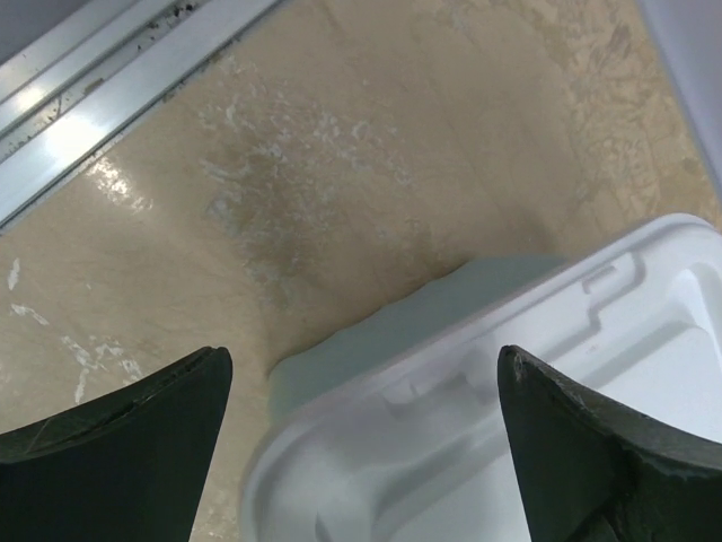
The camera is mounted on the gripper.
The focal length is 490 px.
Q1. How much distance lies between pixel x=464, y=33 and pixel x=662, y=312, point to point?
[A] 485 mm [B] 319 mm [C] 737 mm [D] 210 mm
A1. [D] 210 mm

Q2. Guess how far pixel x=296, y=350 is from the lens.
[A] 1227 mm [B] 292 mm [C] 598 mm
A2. [B] 292 mm

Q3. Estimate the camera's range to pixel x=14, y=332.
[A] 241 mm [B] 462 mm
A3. [A] 241 mm

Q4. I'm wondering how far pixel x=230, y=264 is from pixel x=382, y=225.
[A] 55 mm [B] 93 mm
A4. [B] 93 mm

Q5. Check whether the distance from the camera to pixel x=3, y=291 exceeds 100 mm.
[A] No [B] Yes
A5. [B] Yes

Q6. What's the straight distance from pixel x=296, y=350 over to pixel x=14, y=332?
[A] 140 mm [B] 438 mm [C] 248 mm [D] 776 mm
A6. [A] 140 mm

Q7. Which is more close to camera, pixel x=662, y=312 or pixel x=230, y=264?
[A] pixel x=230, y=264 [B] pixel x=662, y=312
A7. [B] pixel x=662, y=312

